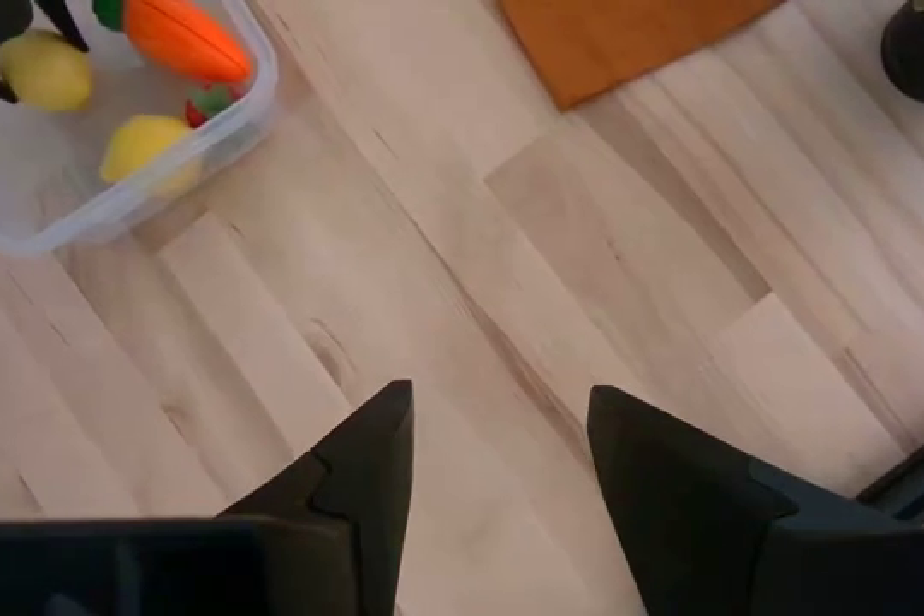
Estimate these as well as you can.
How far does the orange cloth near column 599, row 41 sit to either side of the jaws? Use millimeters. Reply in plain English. Taken left-right from the claw, the orange cloth near column 599, row 41 is located 82 millimeters right.
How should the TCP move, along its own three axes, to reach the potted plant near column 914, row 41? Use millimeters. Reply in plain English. The fingertips will meet the potted plant near column 914, row 41 after a gripper-frame move of 245 millimeters right, 88 millimeters up and 235 millimeters forward.
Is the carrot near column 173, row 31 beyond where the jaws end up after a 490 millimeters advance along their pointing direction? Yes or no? no
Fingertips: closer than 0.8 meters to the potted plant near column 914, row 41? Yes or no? yes
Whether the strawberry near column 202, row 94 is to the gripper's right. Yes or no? no
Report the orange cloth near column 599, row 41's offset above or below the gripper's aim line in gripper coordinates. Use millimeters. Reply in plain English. The TCP, moving up or down in gripper coordinates to center on the orange cloth near column 599, row 41, needs to go 90 millimeters up.
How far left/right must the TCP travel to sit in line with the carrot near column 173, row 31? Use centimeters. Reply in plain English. In the left-right direction, the carrot near column 173, row 31 is displaced from the claw by 16 centimeters left.
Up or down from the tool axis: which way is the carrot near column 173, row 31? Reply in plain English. To aim directly at the carrot near column 173, row 31, the end effector must shift, in its own frame, up.
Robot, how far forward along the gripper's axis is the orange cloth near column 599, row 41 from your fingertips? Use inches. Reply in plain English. In the pointing direction, the distance still to close between the jaws and the orange cloth near column 599, row 41 is 10 inches.
